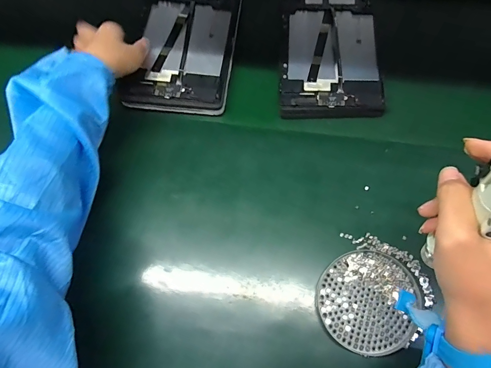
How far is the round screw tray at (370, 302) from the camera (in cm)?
37.1
